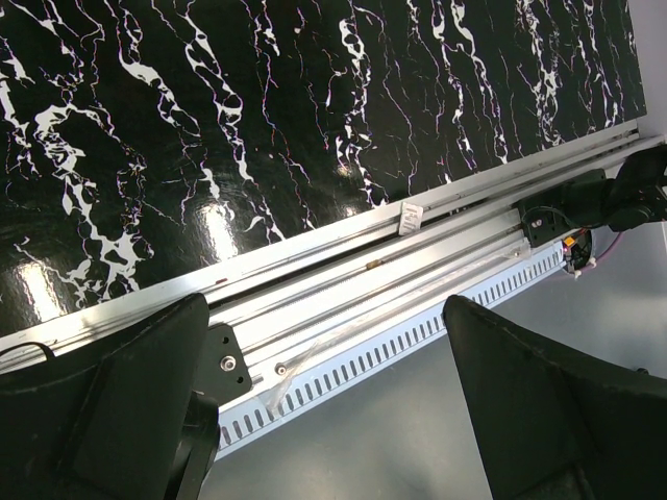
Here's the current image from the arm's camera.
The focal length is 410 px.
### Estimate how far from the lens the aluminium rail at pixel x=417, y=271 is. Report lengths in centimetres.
47.7 centimetres

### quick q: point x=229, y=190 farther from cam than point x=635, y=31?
No

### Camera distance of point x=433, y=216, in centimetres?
49.3 centimetres

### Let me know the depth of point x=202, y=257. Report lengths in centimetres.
36.6 centimetres

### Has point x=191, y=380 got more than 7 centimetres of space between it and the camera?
Yes

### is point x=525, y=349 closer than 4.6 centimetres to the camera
No

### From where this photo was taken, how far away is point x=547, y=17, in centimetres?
58.2 centimetres

